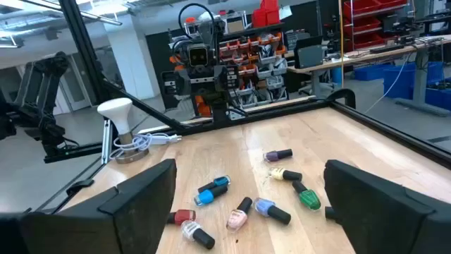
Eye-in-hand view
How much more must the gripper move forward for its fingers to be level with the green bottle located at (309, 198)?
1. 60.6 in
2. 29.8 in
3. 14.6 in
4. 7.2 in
4
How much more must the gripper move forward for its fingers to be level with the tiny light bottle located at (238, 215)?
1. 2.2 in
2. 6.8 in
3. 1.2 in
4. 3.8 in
2
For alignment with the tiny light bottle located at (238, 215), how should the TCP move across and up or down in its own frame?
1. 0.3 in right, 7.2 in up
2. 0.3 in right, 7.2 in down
2
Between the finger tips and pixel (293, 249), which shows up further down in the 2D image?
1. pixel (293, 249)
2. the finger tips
1
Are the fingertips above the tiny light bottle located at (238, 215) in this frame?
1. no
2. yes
2
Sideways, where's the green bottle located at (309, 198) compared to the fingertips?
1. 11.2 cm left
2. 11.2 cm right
2
